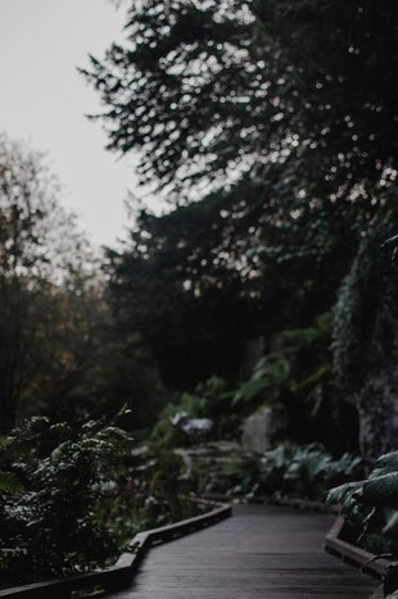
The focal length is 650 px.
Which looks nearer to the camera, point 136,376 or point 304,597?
point 304,597

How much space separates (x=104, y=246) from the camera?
19668 mm

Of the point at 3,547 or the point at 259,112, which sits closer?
the point at 3,547

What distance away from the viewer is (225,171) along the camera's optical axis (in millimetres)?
12870

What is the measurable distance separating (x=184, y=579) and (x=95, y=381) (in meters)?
19.7

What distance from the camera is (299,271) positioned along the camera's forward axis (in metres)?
13.8

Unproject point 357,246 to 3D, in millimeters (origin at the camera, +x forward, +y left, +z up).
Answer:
(10520, -2521, 834)

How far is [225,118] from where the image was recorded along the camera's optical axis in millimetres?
11388

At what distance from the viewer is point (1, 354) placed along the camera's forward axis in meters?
20.5

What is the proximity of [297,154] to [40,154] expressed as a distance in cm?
1207

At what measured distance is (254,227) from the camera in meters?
13.5

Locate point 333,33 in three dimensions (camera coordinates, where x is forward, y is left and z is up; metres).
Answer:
(7.25, -1.45, 2.88)

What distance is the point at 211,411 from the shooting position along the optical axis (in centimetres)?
1906

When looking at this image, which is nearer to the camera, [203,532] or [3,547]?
[3,547]

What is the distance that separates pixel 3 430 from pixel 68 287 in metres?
6.34

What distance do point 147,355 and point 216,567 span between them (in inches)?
698

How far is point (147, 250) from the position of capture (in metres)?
18.1

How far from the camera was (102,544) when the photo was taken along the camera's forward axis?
16.8 ft

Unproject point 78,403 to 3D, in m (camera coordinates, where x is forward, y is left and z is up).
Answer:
(24.02, 4.47, -3.87)

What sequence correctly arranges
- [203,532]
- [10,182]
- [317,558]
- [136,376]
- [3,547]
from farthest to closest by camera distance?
[136,376] → [10,182] → [203,532] → [317,558] → [3,547]

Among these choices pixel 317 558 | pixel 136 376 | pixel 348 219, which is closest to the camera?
pixel 317 558

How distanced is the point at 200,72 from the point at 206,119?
0.86 m

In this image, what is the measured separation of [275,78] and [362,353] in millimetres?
4357
